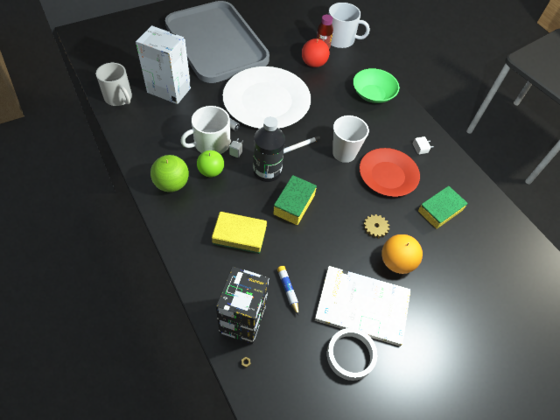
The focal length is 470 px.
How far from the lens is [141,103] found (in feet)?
4.04

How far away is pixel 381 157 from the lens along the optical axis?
1.17 m

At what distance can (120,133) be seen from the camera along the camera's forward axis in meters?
1.17

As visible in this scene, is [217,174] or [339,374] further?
[217,174]

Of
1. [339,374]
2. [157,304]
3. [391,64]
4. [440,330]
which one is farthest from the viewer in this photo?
[391,64]

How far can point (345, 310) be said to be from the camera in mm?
942

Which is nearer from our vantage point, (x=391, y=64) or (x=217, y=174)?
(x=217, y=174)

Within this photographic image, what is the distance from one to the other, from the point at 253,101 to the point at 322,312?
1.991 feet

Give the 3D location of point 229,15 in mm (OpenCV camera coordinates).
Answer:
(-155, -600, 1452)

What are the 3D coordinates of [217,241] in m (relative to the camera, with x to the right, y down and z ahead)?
(-0.133, 0.066, 1.002)

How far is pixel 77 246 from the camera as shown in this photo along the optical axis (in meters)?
1.92

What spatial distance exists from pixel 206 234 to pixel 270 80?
1.668ft

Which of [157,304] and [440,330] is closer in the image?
[440,330]

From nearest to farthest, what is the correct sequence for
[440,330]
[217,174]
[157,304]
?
[440,330]
[217,174]
[157,304]

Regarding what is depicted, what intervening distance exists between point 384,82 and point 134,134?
2.266 ft

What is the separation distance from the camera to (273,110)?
4.077ft

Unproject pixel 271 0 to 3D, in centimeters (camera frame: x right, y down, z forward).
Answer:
(-2.7, -67.3, 151.3)

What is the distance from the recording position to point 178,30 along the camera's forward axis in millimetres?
1398

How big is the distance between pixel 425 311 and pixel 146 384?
110.1 centimetres

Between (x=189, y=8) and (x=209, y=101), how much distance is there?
1.245 feet

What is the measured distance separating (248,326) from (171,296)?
107.0cm

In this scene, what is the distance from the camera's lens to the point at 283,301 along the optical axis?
3.146ft

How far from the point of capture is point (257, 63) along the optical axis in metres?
1.32
